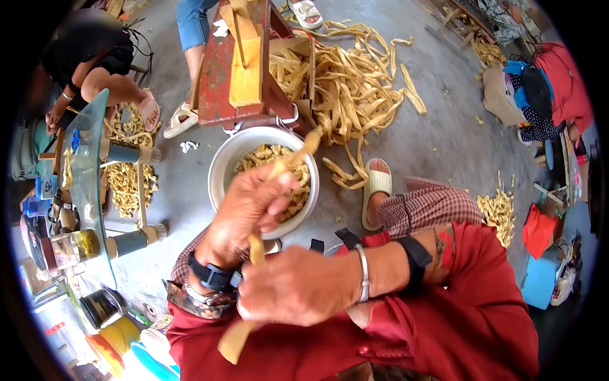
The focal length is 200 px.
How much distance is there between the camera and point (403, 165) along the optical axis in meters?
0.683

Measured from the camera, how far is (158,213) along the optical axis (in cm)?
69.4

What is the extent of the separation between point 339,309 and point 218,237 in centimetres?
14.6

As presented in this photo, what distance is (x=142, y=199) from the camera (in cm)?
58.5

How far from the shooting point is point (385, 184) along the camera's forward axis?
620mm

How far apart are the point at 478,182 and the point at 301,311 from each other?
101.6 centimetres

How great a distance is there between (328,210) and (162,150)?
2.486 ft

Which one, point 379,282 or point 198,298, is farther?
point 198,298

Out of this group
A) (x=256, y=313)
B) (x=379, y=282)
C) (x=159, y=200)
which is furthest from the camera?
(x=159, y=200)

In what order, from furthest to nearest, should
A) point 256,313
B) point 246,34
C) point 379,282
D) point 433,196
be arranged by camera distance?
point 433,196
point 246,34
point 379,282
point 256,313

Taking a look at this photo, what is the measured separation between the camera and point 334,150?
2.239 feet

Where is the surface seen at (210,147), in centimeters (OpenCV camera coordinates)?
(-37.1, -16.2, 68.4)

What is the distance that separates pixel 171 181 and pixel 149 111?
370 mm

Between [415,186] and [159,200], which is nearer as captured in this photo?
[415,186]

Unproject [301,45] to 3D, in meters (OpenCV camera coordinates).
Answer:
(-0.013, -0.398, 0.438)

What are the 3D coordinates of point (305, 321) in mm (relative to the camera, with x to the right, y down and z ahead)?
(0, 120, 148)

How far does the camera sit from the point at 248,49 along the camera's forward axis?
0.237 metres

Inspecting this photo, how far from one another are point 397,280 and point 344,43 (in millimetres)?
870

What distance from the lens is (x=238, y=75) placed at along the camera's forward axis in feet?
0.790

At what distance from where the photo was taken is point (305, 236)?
2.242 feet

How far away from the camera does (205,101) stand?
264 mm

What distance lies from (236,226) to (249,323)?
10.2 centimetres
